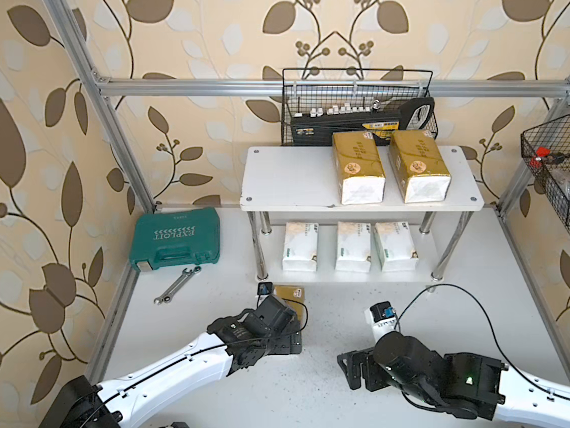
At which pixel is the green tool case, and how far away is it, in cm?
(190, 237), 108.8 cm
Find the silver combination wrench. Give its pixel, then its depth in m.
(165, 298), 1.012 m
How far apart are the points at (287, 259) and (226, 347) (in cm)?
41.5
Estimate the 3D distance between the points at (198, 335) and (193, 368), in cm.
5.5
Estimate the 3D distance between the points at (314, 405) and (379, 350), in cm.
35.3
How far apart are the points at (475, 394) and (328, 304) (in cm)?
53.5
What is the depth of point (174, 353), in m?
0.525
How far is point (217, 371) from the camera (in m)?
0.551
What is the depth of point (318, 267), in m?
0.987
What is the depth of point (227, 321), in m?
0.611
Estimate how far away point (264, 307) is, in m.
0.647
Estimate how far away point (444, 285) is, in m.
0.635
